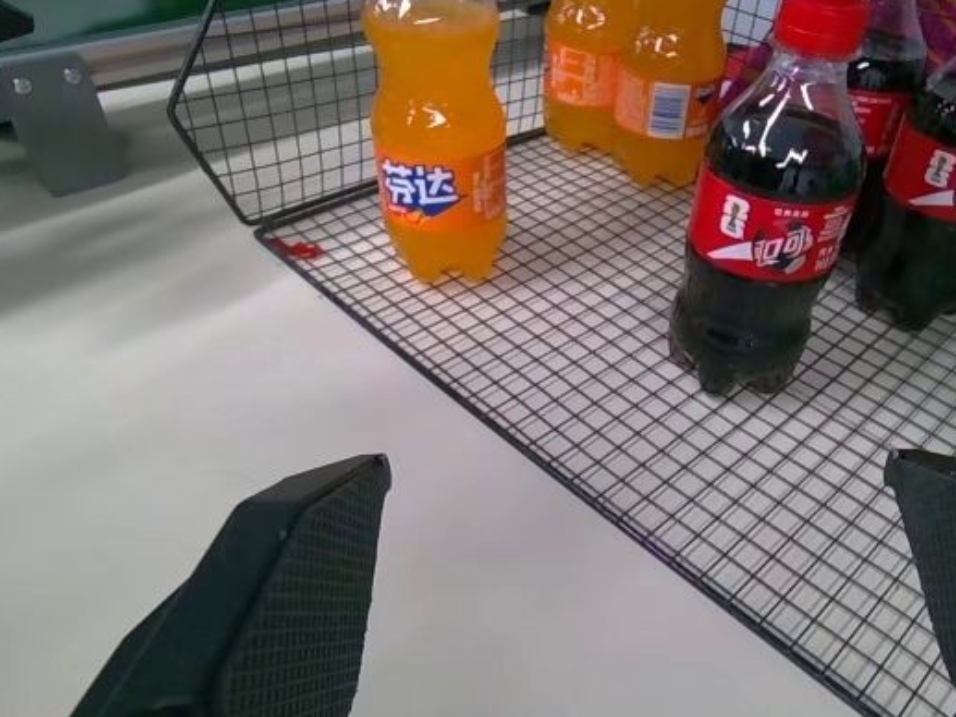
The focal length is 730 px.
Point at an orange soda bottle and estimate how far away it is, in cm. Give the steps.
Position in the image: (674, 63)
Edge pixels: (618, 81), (719, 93)
Size in the image = sqrt((719 - 618)**2 + (93 - 81)**2) = 102 px
Real size ~ 6.1 cm
Distance = focal length * real size / size in the image = 730 * 6.1 / 102 = 43.7 cm
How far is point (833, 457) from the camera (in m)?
0.32
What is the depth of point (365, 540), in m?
0.09
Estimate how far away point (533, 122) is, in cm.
52.5
